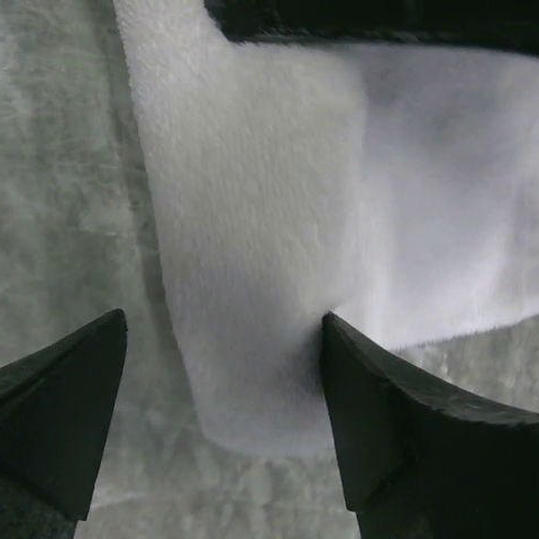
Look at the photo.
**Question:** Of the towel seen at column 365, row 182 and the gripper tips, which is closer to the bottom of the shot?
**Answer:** the gripper tips

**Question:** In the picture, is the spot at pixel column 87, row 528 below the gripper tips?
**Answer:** yes

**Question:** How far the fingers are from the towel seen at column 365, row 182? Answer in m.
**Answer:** 0.077 m

